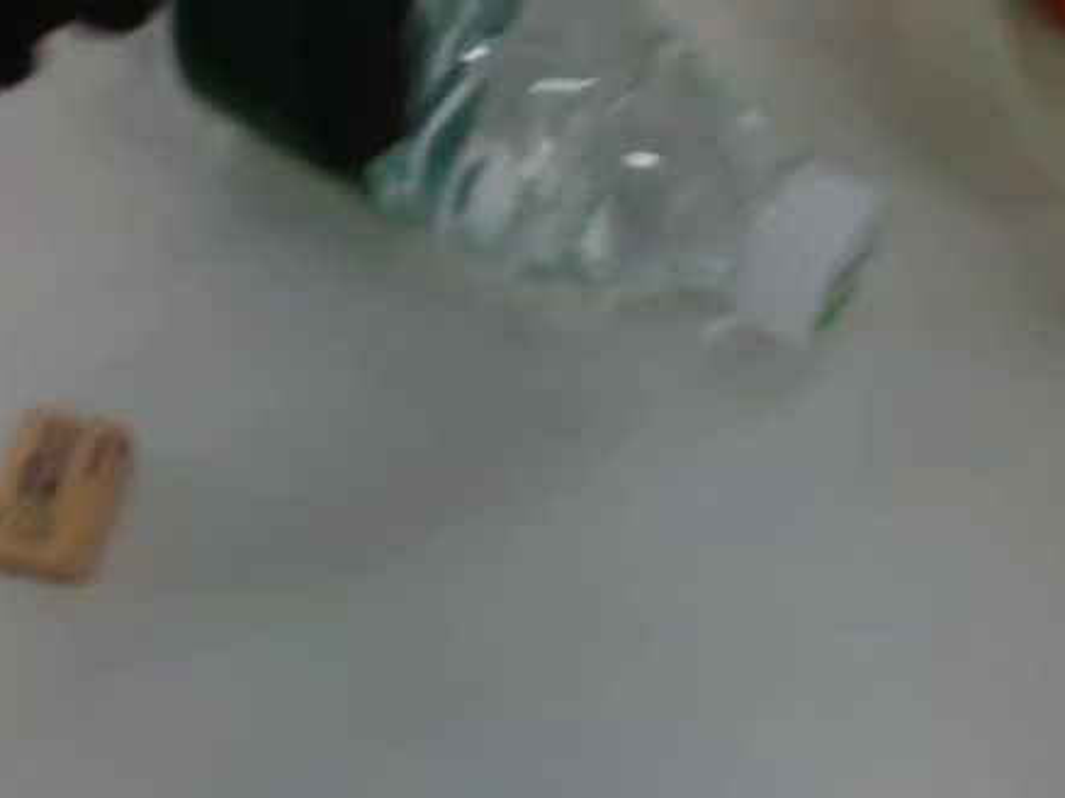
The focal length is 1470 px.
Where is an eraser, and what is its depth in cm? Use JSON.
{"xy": [49, 492], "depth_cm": 29.2}
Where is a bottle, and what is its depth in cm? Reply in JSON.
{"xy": [577, 147], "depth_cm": 29.4}
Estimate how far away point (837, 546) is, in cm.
29.5
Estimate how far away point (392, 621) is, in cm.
28.9
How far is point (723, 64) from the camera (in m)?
0.356
